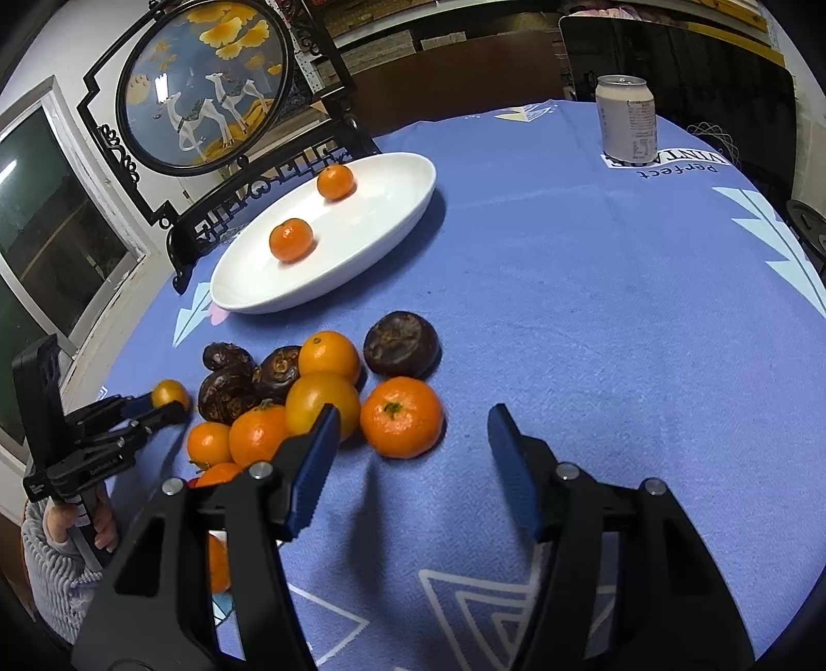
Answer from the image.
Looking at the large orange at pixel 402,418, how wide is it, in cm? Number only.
3.7
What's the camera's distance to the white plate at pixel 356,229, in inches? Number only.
11.5
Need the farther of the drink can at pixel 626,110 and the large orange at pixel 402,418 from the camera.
drink can
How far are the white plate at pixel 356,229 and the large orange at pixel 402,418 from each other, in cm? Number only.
21.5
